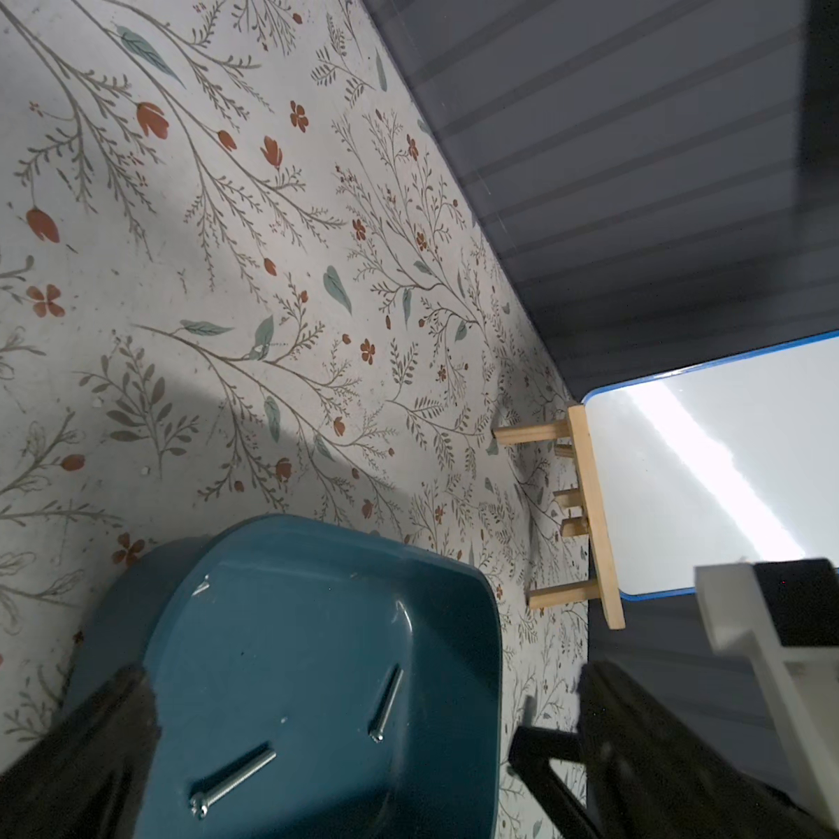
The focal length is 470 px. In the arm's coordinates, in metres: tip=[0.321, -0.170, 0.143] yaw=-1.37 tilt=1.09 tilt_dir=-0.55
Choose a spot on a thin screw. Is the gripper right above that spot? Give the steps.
Thin screw: pixel (202, 799)
Going straight down, the gripper lands at: (95, 624)
Error right in the picture ≈ 0.051 m
Error up in the picture ≈ -0.069 m
Picture right, in the arm's axes = (cos(yaw), sin(yaw)) = (cos(-1.37), sin(-1.37)) = (0.199, -0.980)
Picture up, in the arm's axes = (-sin(yaw), cos(yaw)) = (0.980, 0.199)
Move = error right * picture right + error up * picture up = 0.051 * (0.199, -0.980) + (-0.069) * (0.980, 0.199) = (-0.057, -0.064) m
Target = tip + move = (0.321, -0.170) + (-0.057, -0.064) = (0.264, -0.234) m
Distance to move = sqrt((-0.057)^2 + (-0.064)^2) = 0.086 m
Lined up (within 0.02 m)? 0.086 >= 0.02, so no
